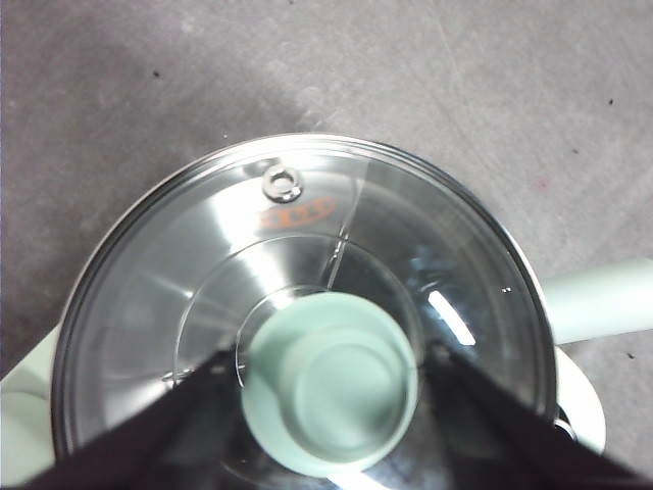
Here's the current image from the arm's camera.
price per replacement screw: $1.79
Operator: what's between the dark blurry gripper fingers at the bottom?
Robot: a pale green knob is between them, though it's not clear if they're touching it.
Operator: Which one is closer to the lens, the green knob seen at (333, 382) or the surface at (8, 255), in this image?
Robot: the green knob seen at (333, 382)
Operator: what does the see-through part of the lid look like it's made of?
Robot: it looks like it's made of clear glass.
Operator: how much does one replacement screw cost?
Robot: one replacement screw costs $1.79.
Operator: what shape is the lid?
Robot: round, like a circle
